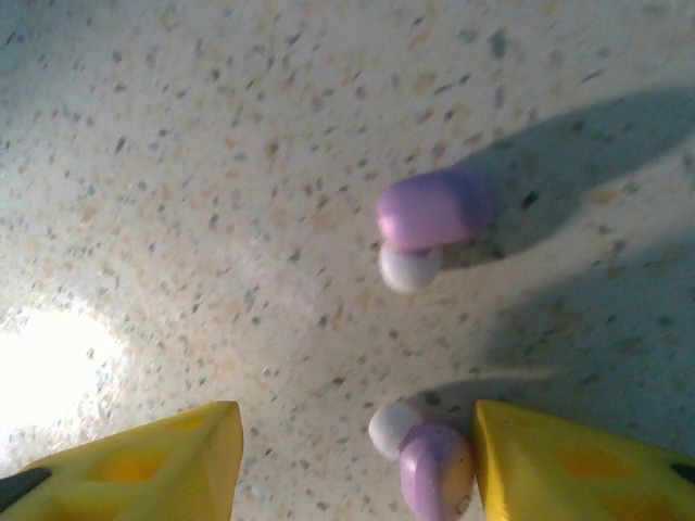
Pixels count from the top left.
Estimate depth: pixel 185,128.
0.106 m

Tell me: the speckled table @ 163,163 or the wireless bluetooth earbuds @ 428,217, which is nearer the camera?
The wireless bluetooth earbuds

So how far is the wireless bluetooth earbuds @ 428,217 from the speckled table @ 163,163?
0.074 m

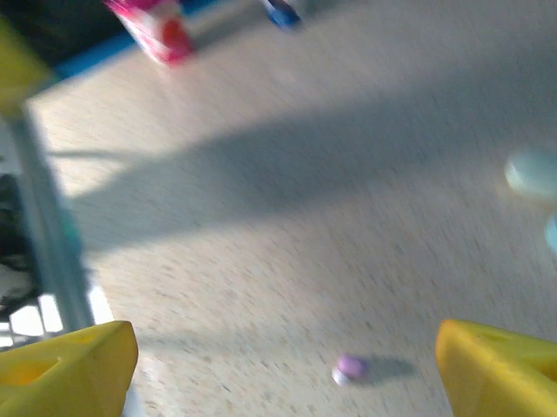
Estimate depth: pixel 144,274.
0.339 m

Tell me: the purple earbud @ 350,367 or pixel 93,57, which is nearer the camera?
The purple earbud @ 350,367

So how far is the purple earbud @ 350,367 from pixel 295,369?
0.044 m

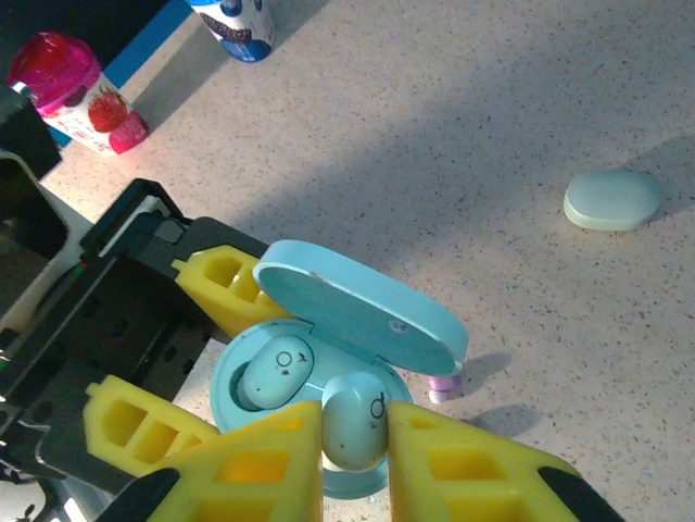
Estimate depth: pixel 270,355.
0.116 m

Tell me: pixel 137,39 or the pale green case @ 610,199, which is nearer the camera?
The pale green case @ 610,199

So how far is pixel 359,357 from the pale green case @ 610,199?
0.261 m

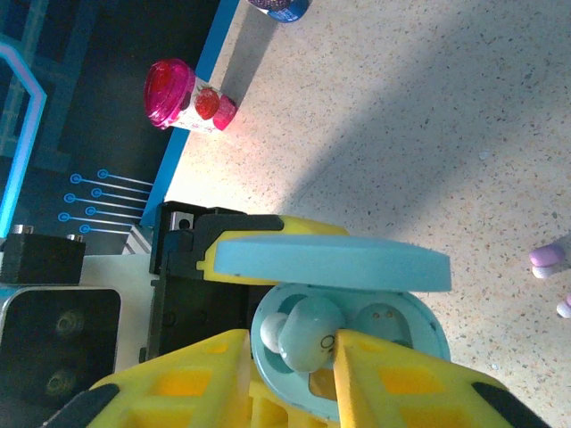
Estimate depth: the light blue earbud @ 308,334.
0.090 m

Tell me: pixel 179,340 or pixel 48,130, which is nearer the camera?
Pixel 179,340

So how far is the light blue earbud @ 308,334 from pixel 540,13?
0.348 m

